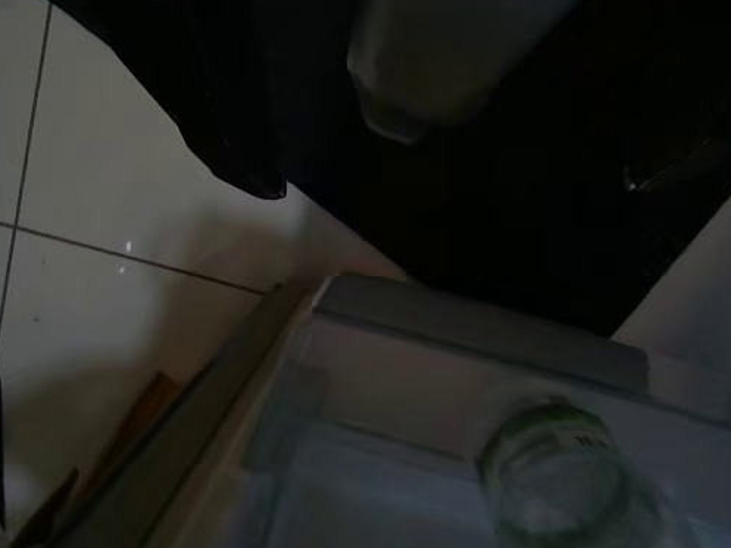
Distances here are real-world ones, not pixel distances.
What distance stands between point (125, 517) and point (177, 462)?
3.0cm

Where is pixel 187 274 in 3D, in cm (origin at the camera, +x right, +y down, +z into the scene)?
(-18.7, 0.0, 62.6)

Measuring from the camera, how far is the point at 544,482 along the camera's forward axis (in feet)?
0.649

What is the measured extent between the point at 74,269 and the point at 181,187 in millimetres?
147

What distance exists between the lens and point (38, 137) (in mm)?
603

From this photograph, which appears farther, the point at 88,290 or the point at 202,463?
the point at 88,290

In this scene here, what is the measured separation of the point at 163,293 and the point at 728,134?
0.613 meters

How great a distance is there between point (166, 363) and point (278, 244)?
0.592 feet

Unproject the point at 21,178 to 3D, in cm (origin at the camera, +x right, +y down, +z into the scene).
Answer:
(-35.2, -9.8, 61.4)

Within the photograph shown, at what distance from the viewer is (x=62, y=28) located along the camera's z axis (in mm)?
579

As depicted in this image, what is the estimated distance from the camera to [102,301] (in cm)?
63.5

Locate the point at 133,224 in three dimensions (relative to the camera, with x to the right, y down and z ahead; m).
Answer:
(-0.240, -0.052, 0.617)

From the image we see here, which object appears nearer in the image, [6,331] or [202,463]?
[202,463]

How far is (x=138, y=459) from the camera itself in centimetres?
21.2

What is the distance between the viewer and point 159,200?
611 mm

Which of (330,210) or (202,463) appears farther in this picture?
(330,210)

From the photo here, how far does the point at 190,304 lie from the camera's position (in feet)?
2.070

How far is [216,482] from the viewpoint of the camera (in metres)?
0.194

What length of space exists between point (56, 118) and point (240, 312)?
0.268 m

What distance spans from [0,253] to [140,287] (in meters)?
0.150

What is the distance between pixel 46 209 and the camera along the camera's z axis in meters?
0.619
